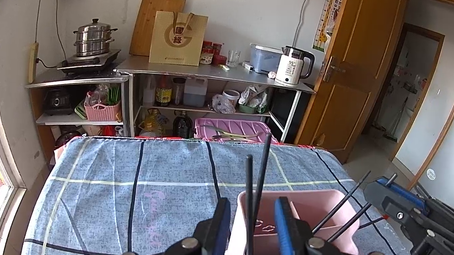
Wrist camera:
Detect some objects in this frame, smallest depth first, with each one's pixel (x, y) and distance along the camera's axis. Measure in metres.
pink basket: [99, 112]; 0.898 m
brown paper bag: [177, 38]; 1.013 m
white electric kettle: [289, 69]; 1.148 m
blue plastic container: [264, 59]; 1.304 m
pink storage box: [205, 130]; 1.330 m
clear drinking glass: [233, 60]; 1.333 m

